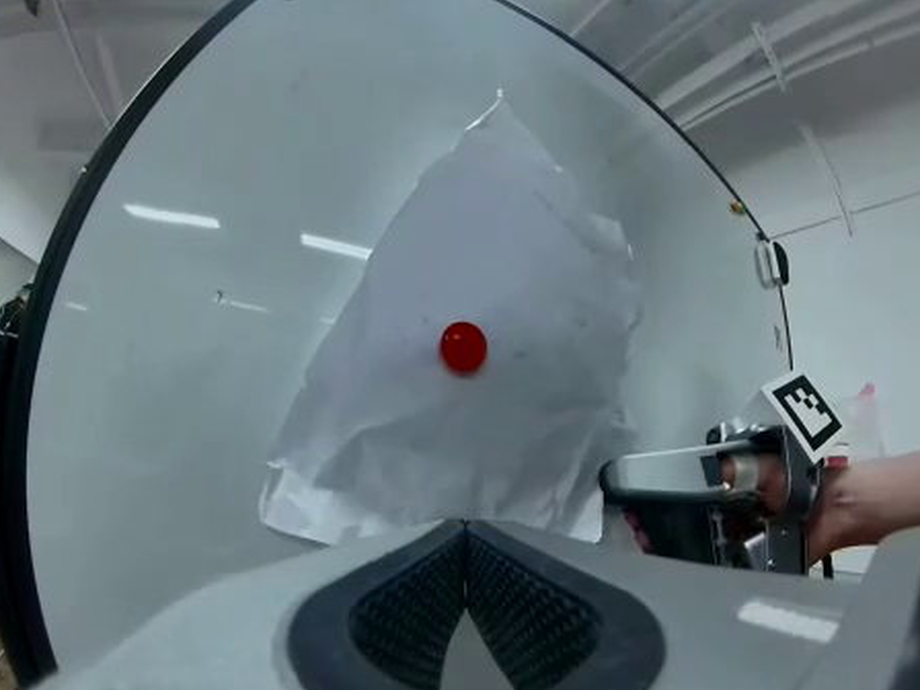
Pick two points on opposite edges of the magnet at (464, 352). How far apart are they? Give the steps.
True size ≈ 3.1 cm
Opposite edges: (464, 323), (464, 374)
Size in the image = 374 - 323 = 51 px
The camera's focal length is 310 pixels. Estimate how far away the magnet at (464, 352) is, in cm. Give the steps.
Depth = focal length · true size / size in the image = 310 · 3.1 / 51 = 18.8 cm
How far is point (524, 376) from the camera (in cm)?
20.4
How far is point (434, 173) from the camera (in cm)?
19.6
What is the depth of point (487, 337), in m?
0.196
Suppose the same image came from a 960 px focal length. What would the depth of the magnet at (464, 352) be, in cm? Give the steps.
Depth = focal length · true size / size in the image = 960 · 3.1 / 51 = 58.4 cm
